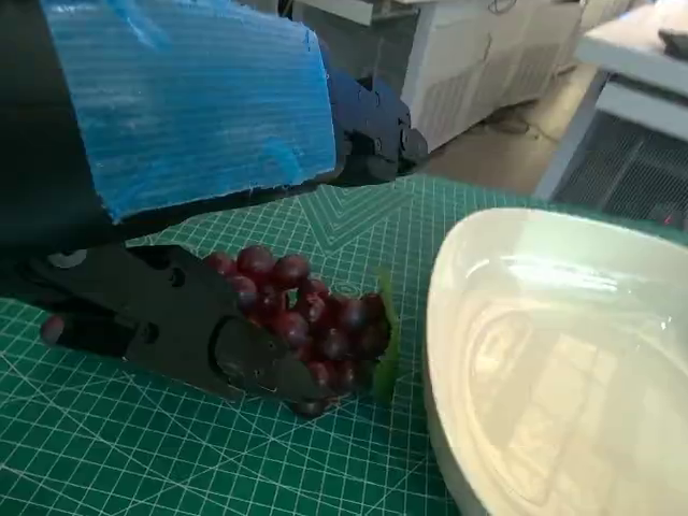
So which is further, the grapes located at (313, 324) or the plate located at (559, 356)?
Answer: plate
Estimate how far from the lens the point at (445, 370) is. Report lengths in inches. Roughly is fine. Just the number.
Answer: 7
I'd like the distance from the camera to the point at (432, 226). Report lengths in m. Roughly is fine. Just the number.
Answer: 0.36
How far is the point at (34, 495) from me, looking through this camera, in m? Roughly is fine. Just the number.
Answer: 0.17
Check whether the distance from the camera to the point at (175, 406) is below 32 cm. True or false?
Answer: true
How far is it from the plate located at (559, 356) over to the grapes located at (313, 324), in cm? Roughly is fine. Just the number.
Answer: 17
